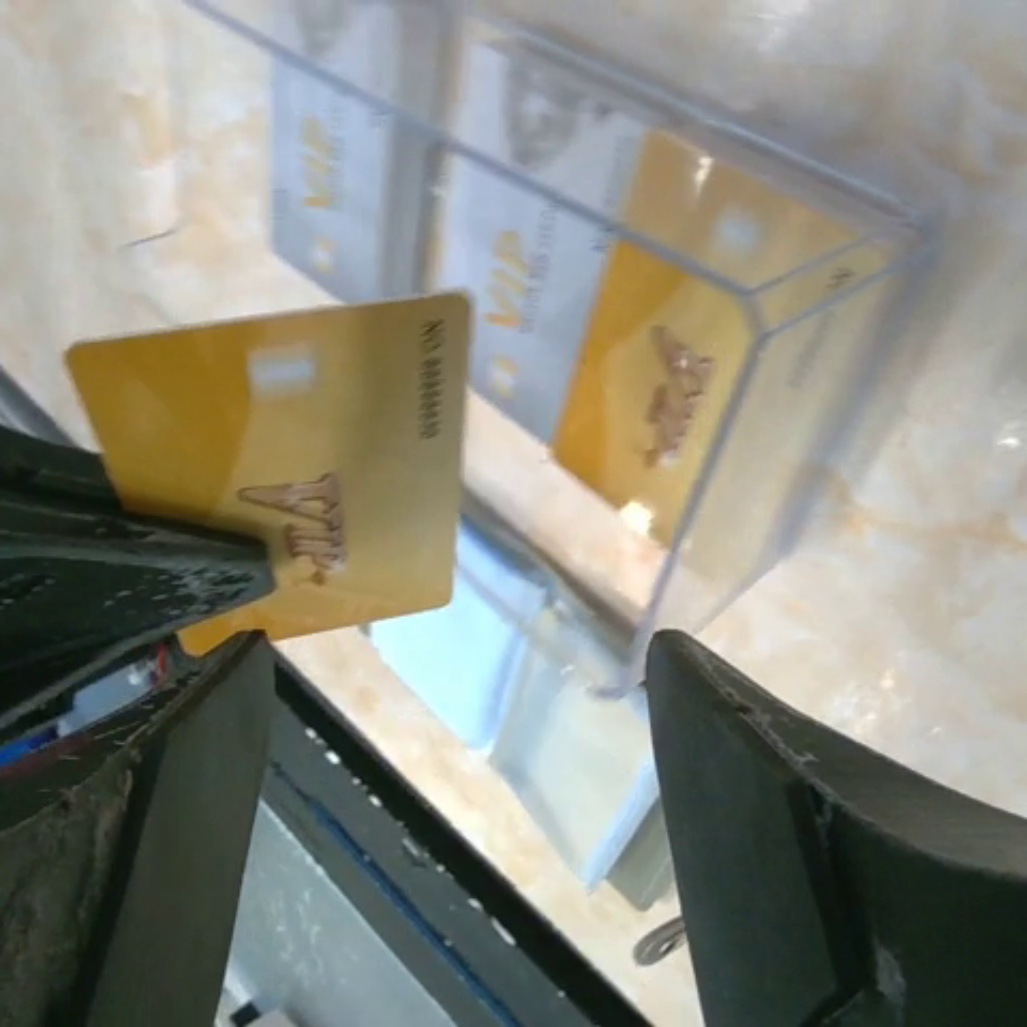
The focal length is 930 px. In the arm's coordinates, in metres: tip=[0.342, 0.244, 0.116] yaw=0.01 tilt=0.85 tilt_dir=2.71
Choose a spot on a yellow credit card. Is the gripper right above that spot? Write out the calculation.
Yellow credit card: at (279, 422)
Going straight down, the gripper lands at: (784, 452)
Offset right in the image ~ -0.026 m
Offset up in the image ~ 0.035 m
Image right, in the arm's axes = (cos(yaw), sin(yaw)) = (cos(0.01), sin(0.01)) = (1.000, 0.010)
Image up, in the arm's axes = (-sin(yaw), cos(yaw)) = (-0.010, 1.000)
Move = offset right * image right + offset up * image up = -0.026 * (1.000, 0.010) + 0.035 * (-0.010, 1.000) = (-0.026, 0.035) m
New position = tip + move = (0.342, 0.244) + (-0.026, 0.035) = (0.316, 0.279) m
Distance to move = sqrt((-0.026)**2 + 0.035**2) = 0.044 m
Lined up (within 0.02 m)? 0.044 >= 0.02, so no
